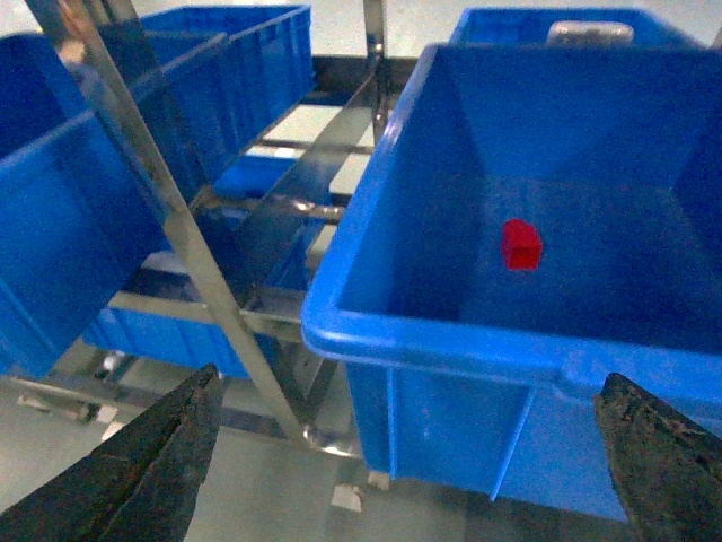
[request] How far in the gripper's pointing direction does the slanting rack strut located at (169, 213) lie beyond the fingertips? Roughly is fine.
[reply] 26 cm or so.
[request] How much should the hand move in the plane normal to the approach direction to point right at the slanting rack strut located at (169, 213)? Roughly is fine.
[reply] The gripper should go 17 cm to the left and 7 cm down.
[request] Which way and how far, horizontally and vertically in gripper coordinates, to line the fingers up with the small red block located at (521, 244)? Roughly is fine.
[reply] The sideways and vertical offset from the gripper's axis to the small red block located at (521, 244) is 14 cm to the right and 13 cm down.
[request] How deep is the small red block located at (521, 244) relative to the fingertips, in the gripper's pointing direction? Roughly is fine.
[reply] Around 35 cm to go.
